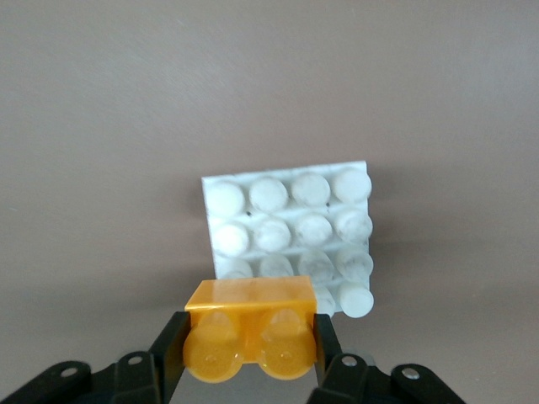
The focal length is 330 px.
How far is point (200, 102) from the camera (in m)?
0.241
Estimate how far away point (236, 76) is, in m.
0.239
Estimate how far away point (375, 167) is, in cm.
26.4
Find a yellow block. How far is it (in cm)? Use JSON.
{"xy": [251, 320], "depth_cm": 15.4}
